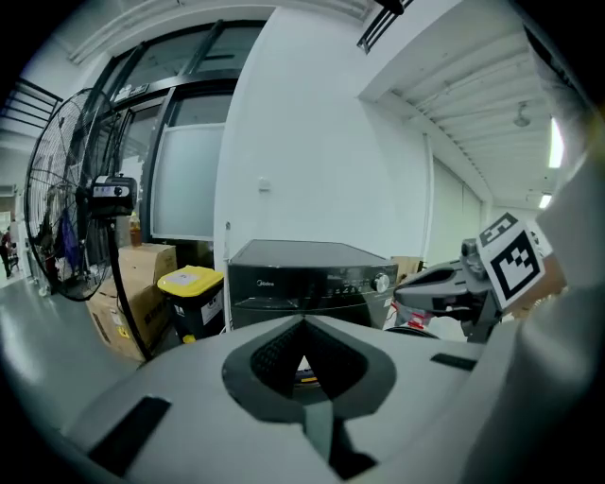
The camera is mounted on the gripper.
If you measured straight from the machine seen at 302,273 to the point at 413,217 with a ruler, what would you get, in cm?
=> 170.1 cm
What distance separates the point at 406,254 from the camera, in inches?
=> 57.6 in
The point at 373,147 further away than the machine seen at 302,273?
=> yes
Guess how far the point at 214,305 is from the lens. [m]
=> 0.903 m
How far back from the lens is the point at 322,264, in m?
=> 0.427 m
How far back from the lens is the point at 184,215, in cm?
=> 123.2 cm
